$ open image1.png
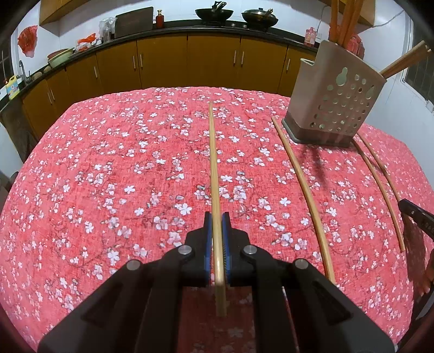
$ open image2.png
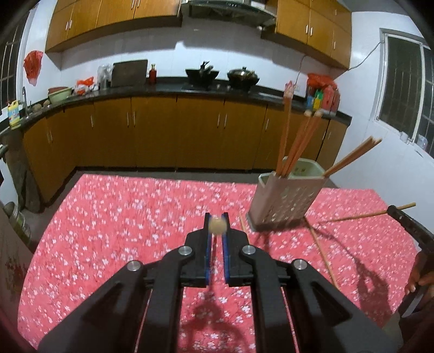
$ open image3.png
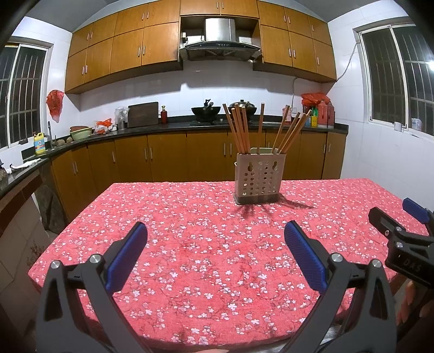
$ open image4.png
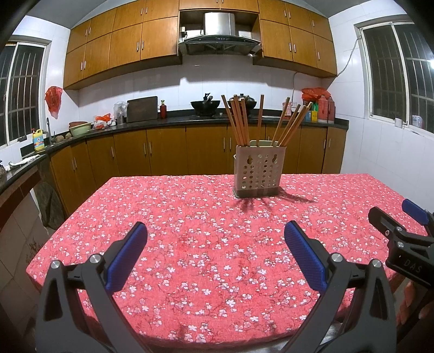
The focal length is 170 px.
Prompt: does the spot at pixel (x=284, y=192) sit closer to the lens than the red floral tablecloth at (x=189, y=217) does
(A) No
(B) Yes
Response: A

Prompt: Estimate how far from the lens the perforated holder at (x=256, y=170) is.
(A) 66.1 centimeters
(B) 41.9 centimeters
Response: B

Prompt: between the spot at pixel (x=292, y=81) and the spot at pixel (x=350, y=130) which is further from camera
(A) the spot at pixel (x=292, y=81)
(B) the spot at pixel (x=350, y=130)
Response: A

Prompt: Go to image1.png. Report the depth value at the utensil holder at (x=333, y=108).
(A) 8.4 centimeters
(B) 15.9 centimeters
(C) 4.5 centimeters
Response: B

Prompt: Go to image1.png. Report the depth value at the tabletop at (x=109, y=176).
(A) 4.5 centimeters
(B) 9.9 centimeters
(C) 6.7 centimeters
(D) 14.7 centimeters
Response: D

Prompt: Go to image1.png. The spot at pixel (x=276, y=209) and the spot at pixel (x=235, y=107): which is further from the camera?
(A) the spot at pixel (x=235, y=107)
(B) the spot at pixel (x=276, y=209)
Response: A

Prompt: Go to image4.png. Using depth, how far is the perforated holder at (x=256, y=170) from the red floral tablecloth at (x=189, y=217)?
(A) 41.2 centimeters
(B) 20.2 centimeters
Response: B

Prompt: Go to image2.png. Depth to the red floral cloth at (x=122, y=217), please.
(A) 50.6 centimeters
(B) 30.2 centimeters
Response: B

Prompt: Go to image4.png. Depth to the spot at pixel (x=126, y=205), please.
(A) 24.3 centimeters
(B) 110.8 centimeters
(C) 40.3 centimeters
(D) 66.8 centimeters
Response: C

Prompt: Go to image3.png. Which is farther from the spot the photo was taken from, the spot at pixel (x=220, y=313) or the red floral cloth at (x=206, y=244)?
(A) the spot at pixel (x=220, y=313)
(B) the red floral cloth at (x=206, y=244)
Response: B

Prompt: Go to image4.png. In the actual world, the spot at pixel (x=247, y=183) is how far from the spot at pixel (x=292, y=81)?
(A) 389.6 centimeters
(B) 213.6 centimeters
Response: B

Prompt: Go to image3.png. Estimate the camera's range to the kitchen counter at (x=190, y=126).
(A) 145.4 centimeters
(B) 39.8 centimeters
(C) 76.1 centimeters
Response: A

